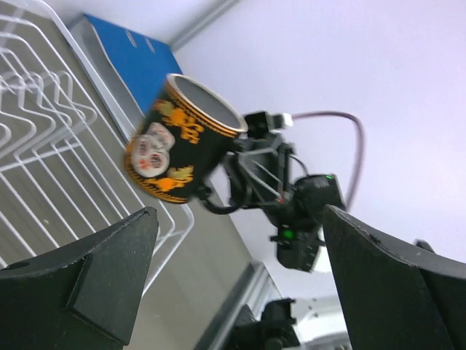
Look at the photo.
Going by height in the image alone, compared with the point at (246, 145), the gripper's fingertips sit lower.
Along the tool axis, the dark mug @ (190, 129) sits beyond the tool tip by 13.5 cm.
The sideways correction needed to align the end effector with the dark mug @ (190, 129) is 4.8 cm left.
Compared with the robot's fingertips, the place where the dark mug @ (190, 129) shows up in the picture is higher.
